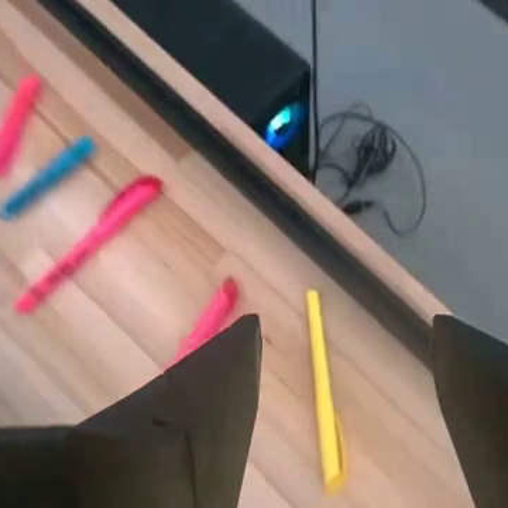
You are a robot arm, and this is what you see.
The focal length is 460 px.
<question>Quick check: fingertips to the light blue marker @ (74,155), along the approach axis, how far? Use mm. Format: JSON</question>
<answer>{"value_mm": 252}</answer>
<question>tcp to the pink marker @ (7,136) along the approach axis, how far
Use mm. Format: JSON</question>
<answer>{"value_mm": 263}</answer>
<question>How should I move, left or right, to get my gripper in line with the light blue marker @ (74,155)? Format: JSON</question>
<answer>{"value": "left"}</answer>
<question>How far is the yellow marker @ (328,421) from me, looking through this camera? Use mm. Format: JSON</question>
<answer>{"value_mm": 307}</answer>
<question>I'd like to know the vertical offset, gripper frame, from my fingers' line to the yellow marker @ (328,421). Use mm. Format: JSON Positive means down.</question>
<answer>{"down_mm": 155}</answer>
<question>Compute the lateral displacement of the pink marker @ (7,136) from the center of the fingertips. Use mm. Format: JSON Use signs: + is left.</question>
<answer>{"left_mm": 241}</answer>
